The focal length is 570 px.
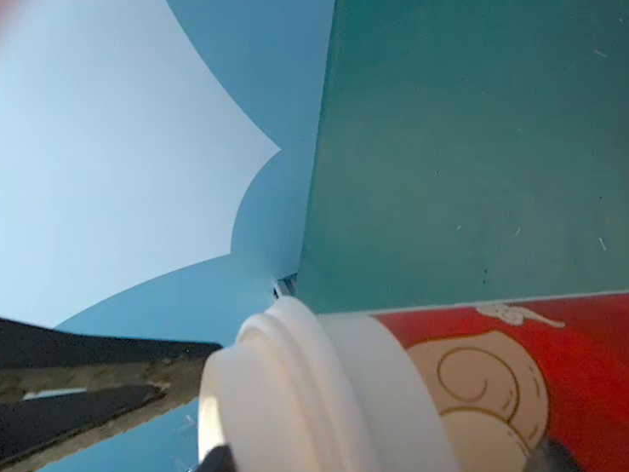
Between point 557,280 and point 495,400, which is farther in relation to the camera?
point 557,280

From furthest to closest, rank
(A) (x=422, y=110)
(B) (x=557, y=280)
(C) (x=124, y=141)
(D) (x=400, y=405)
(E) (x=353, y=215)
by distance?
(C) (x=124, y=141), (E) (x=353, y=215), (A) (x=422, y=110), (B) (x=557, y=280), (D) (x=400, y=405)

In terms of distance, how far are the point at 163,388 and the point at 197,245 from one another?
50.0 centimetres

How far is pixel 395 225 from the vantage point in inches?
16.26

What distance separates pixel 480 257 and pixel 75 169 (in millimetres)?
399

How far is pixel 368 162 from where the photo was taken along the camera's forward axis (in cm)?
44.7

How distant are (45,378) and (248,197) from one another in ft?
1.610

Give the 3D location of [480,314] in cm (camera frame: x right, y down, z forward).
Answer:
(3.7, 1.5, 12.4)

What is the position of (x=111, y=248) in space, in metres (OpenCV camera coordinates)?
(-0.203, 0.008, 0.612)

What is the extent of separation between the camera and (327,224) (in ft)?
1.741

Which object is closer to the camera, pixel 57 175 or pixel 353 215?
pixel 353 215

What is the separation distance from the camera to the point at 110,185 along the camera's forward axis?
572 mm

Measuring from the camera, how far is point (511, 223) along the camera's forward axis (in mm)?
295

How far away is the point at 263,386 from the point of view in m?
0.101

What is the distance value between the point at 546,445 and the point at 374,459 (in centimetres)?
2.8

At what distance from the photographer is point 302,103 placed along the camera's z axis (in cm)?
56.7

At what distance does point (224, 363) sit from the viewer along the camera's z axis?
108 millimetres

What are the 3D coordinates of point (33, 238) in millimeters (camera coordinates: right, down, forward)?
(-266, -1, 585)

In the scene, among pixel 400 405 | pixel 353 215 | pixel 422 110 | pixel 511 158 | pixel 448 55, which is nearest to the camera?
pixel 400 405

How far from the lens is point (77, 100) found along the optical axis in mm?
518

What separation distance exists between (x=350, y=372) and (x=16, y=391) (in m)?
0.076

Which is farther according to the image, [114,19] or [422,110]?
[114,19]

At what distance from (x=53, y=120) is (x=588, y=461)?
520mm
